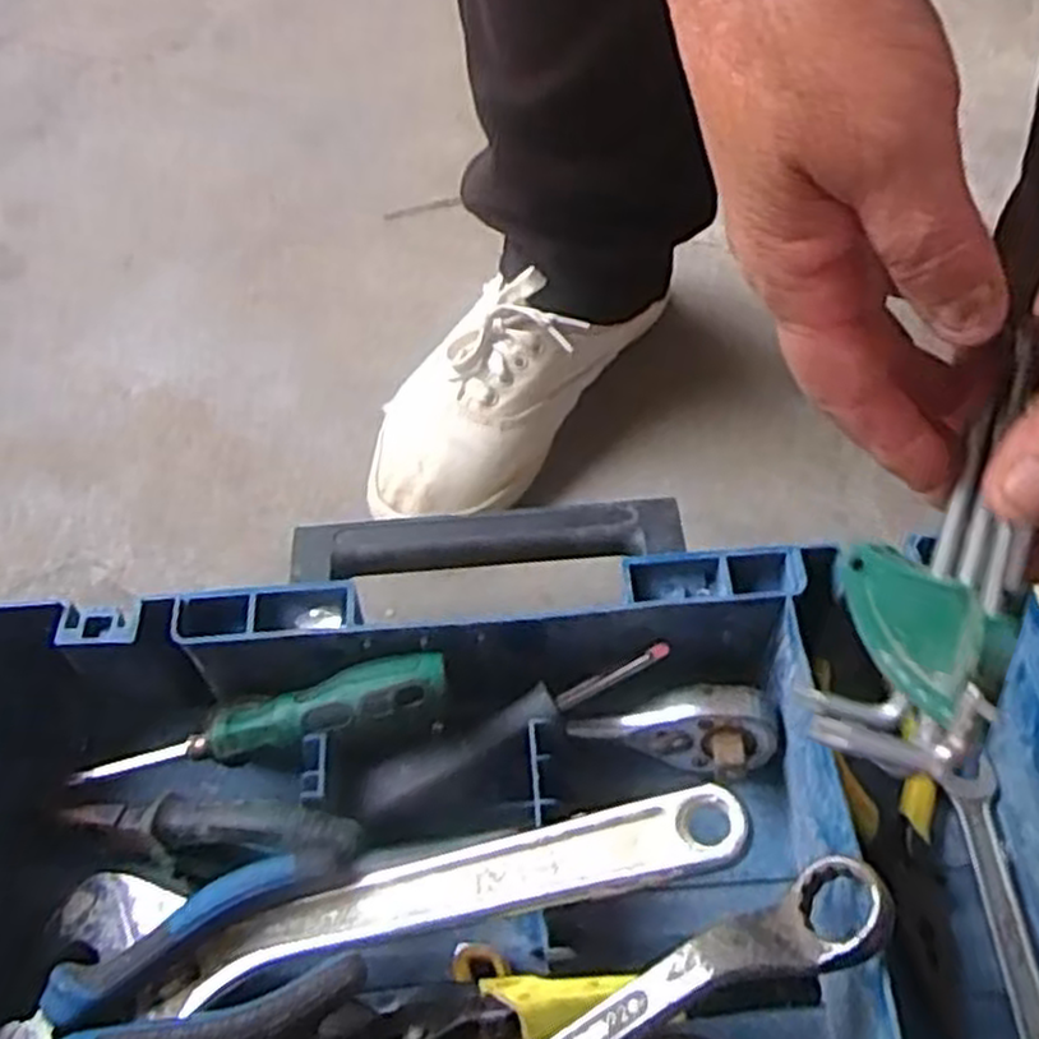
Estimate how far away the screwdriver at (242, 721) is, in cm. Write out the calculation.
Edges: (79, 772), (447, 687)
Real span parallel to the image plane: about 16.4 cm
Span in pixels = sqrt((447 - 79)^2 + (772 - 687)^2) = 378 px
Focal length: about 960 px
Distance = focal length * real span / span in pixels = 960 * 16.4 / 378 = 41.7 cm
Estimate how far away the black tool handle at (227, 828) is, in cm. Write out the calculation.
Edges: (59, 819), (361, 830)
Real span parallel to the image plane: about 12.3 cm
Span in pixels = sqrt((361 - 59)^2 + (830 - 819)^2) = 302 px
Distance = focal length * real span / span in pixels = 960 * 12.3 / 302 = 39.1 cm
